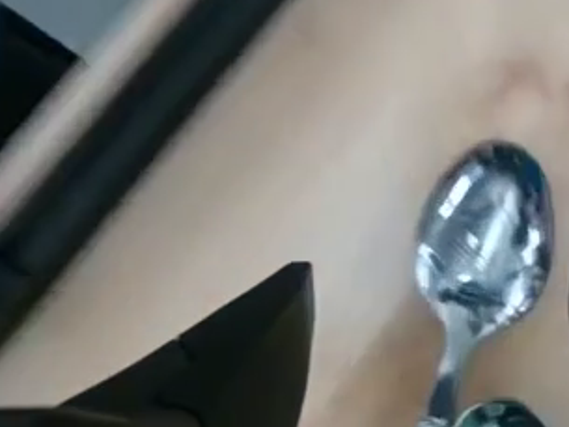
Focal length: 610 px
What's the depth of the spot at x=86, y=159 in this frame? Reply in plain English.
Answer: In this image, the depth of the spot at x=86, y=159 is roughly 8.2 in.
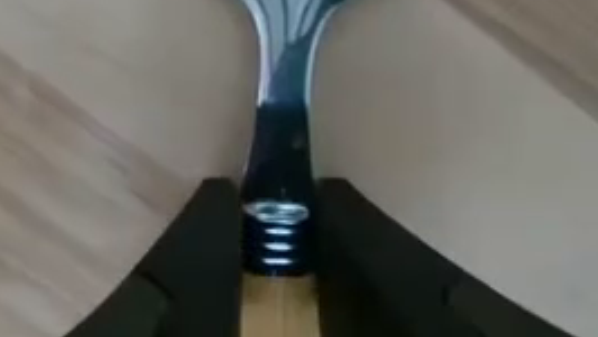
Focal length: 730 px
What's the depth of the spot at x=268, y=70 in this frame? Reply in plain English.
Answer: In this image, the depth of the spot at x=268, y=70 is roughly 3.7 in.
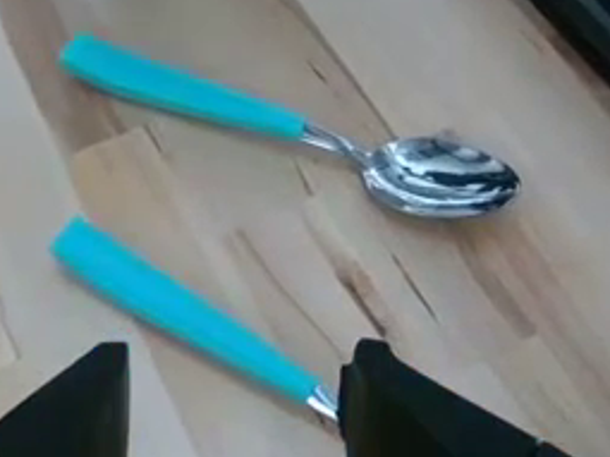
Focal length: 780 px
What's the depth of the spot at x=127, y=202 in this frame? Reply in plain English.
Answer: In this image, the depth of the spot at x=127, y=202 is roughly 12.1 in.
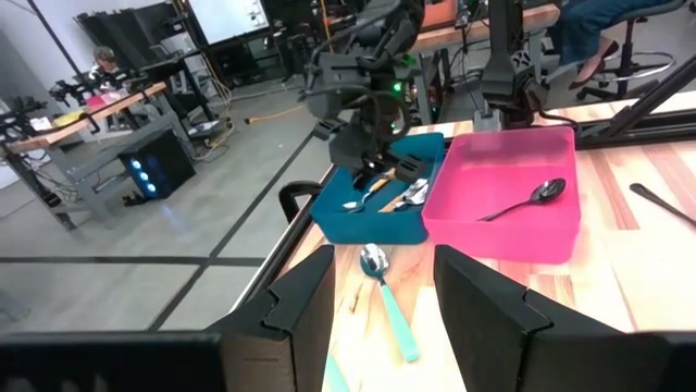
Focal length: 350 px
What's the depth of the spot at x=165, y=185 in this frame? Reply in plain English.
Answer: In this image, the depth of the spot at x=165, y=185 is roughly 124.1 in.
